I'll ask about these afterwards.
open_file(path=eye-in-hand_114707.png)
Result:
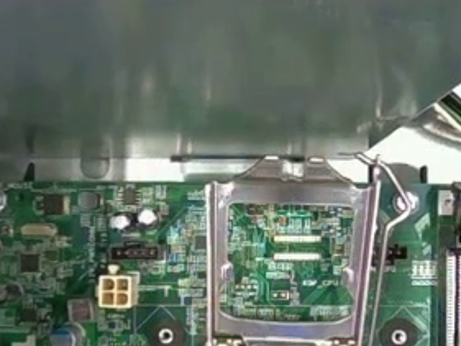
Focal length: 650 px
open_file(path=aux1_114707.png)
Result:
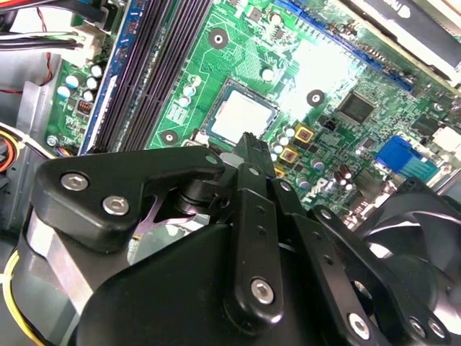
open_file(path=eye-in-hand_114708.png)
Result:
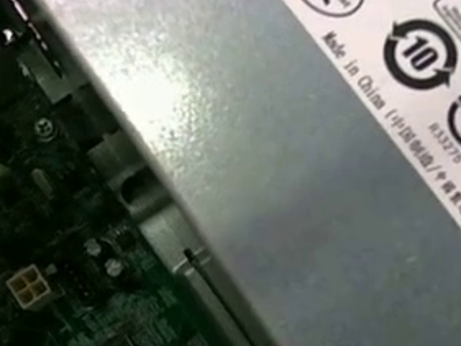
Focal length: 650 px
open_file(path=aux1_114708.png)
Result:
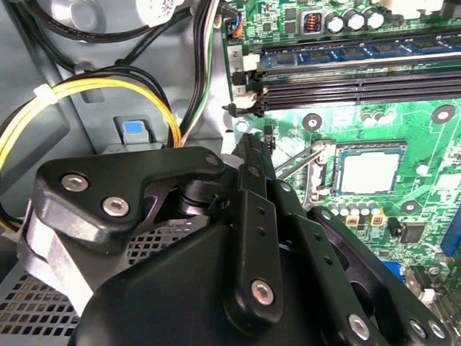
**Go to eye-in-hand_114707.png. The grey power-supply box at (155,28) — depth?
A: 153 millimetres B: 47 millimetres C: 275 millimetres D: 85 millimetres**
D: 85 millimetres

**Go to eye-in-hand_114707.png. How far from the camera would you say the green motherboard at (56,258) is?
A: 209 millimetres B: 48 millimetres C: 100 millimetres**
A: 209 millimetres

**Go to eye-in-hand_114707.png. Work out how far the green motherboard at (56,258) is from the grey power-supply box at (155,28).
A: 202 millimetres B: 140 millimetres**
B: 140 millimetres

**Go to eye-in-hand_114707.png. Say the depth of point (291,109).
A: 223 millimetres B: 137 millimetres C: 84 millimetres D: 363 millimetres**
B: 137 millimetres

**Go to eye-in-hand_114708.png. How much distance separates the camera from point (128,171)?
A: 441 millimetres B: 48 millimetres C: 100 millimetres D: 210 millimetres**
D: 210 millimetres

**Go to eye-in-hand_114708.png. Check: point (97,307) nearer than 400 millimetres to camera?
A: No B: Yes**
B: Yes

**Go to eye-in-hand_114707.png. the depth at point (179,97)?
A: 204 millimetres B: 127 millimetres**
B: 127 millimetres

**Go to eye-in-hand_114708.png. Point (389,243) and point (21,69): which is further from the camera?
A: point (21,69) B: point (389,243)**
A: point (21,69)

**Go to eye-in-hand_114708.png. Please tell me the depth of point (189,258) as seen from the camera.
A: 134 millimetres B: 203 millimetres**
B: 203 millimetres

